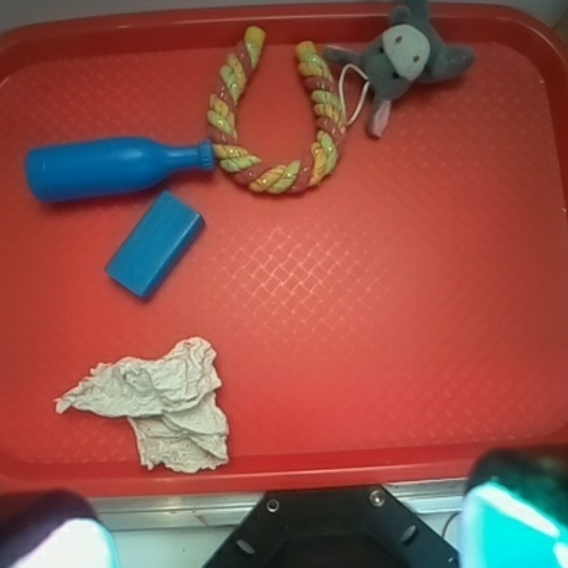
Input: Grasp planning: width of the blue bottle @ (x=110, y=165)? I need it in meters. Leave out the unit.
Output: 0.030
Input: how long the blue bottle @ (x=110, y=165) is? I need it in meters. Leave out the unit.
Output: 0.104
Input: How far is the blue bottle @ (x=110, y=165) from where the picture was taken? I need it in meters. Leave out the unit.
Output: 0.259
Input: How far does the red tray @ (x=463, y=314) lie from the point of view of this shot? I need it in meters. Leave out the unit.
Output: 0.277
